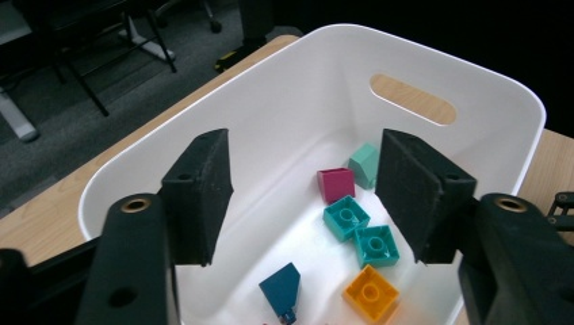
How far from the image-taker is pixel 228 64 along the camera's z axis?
5.431 feet

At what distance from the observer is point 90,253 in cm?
6.9

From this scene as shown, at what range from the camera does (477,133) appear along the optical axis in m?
0.241

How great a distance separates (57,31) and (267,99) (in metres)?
1.397

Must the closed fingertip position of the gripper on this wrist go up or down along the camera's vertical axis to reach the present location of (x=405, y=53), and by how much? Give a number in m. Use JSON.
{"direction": "up", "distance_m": 0.087}

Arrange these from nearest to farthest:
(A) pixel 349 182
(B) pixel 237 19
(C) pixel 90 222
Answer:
(C) pixel 90 222, (A) pixel 349 182, (B) pixel 237 19

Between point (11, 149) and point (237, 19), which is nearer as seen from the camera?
point (11, 149)

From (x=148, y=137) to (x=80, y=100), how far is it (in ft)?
5.697

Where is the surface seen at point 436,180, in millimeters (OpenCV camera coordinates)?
(40, 5, 79)

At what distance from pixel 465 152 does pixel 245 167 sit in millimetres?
196

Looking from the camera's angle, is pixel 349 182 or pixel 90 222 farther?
pixel 349 182

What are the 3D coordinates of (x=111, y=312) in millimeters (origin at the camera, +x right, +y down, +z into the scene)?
(-28, 24, 46)

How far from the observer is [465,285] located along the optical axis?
74mm

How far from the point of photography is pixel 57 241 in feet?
0.991

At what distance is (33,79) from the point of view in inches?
66.54

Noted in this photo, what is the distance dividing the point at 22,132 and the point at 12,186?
295 millimetres

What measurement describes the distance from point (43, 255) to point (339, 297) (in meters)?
0.293

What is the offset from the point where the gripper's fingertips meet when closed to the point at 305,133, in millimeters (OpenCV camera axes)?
(15, -28, 218)

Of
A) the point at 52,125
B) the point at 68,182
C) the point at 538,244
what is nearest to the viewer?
the point at 538,244

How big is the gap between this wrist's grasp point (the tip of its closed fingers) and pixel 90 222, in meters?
0.118

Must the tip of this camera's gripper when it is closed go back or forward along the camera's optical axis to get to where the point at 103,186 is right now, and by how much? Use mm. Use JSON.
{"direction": "forward", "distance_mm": 58}

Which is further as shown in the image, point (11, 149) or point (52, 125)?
point (52, 125)

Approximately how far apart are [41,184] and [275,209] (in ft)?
4.444

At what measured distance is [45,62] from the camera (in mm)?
1767

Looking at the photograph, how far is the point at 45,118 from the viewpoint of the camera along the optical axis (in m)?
1.474

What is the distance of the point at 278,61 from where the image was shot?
24.0cm

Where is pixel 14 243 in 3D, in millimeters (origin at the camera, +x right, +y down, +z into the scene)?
(-283, 83, 303)
